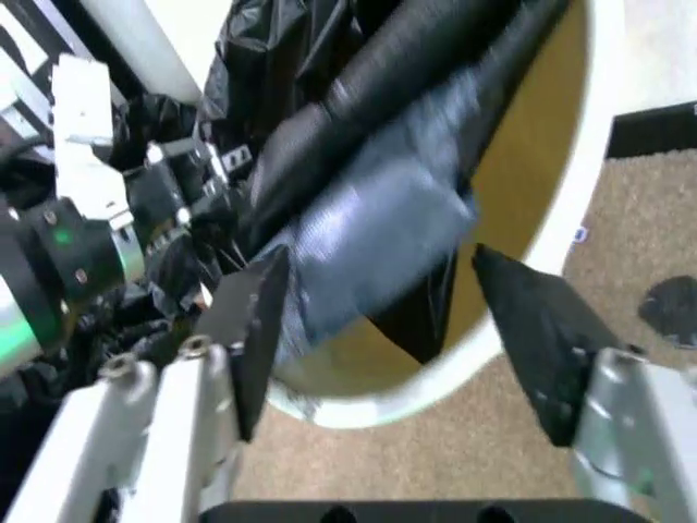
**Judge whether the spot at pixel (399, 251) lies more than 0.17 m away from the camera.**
no

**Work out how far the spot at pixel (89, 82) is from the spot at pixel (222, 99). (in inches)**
3 in

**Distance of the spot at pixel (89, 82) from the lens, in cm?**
22 cm

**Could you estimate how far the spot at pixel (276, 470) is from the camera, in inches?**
21 in

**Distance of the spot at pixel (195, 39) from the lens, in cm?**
63 cm

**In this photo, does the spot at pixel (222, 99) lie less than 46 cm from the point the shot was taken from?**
yes

